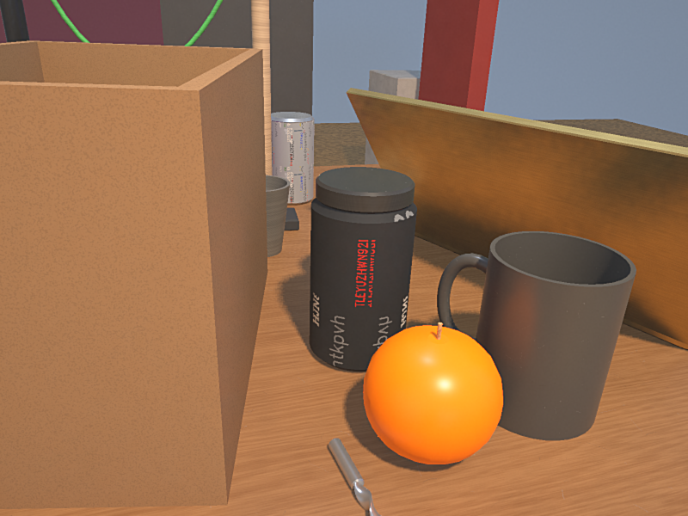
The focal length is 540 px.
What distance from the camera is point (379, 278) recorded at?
0.381m

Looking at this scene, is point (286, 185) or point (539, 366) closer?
point (539, 366)

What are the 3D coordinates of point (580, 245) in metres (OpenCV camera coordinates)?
(0.166, -0.009, 0.382)

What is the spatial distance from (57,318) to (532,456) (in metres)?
0.284

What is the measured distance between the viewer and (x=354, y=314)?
1.283 feet

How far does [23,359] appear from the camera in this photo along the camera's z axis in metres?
0.256

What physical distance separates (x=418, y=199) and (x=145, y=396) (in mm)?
411

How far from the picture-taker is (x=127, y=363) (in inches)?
10.21

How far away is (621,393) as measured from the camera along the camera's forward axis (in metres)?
0.405

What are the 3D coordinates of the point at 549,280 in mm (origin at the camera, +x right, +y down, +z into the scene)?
(120, 13, 316)

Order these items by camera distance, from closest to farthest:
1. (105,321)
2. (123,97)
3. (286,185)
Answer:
1. (123,97)
2. (105,321)
3. (286,185)

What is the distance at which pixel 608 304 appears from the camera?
1.045 ft

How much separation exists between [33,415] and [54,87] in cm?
16.1

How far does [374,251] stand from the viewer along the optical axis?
1.219ft

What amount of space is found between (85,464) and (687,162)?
383mm

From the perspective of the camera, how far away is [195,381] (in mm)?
266

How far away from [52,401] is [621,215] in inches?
15.24

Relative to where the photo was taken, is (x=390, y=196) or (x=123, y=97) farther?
(x=390, y=196)

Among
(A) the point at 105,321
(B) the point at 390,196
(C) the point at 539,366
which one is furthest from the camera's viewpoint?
(B) the point at 390,196

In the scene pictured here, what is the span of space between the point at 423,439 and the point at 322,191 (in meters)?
0.174

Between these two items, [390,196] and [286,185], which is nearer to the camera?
[390,196]

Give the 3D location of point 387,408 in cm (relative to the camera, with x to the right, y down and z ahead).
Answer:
(2.4, 8.5, 30.6)

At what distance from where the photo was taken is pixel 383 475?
324 mm
